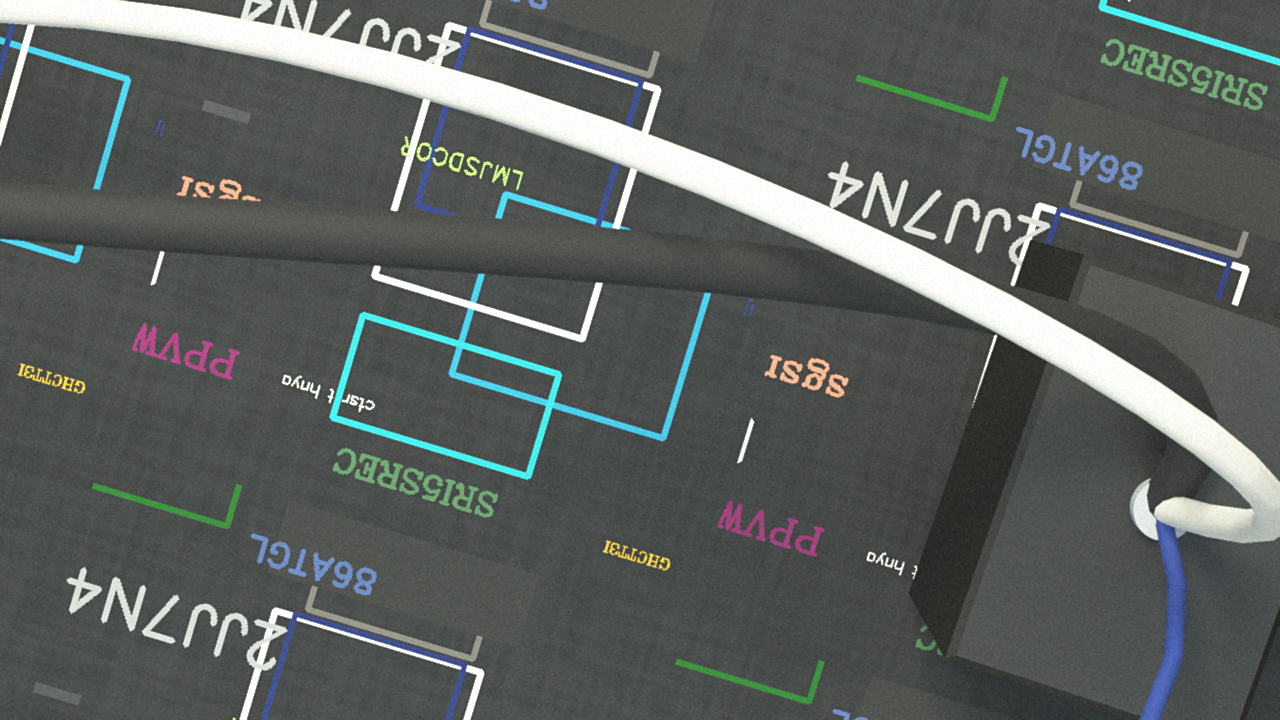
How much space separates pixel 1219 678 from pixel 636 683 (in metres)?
0.179

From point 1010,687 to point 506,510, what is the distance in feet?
0.503

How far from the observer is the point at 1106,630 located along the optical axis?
0.682m

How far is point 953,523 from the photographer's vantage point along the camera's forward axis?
742mm

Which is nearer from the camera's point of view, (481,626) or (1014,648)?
(1014,648)

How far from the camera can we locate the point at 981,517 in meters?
0.700

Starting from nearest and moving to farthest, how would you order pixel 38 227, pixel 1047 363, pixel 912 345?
pixel 38 227 < pixel 1047 363 < pixel 912 345

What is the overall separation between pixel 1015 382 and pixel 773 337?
87 mm

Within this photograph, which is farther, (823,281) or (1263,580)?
(1263,580)

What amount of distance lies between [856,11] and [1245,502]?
0.606 ft

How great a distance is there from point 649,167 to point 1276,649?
12.57 inches

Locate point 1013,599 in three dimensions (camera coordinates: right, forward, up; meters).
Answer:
(0.093, 0.681, -0.060)

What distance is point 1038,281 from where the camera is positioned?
734 mm

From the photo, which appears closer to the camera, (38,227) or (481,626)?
(38,227)

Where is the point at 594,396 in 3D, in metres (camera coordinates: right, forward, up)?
(-0.013, 0.780, -0.010)

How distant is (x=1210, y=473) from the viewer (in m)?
0.679

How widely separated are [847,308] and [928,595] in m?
0.187

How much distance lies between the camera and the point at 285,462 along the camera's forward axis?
782 mm

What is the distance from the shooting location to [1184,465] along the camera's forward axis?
0.656 meters

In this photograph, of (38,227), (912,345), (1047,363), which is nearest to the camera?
(38,227)

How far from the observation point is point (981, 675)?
2.578ft

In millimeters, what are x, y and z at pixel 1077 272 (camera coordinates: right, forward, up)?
(108, 677, 22)

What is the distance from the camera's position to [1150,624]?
68.2cm
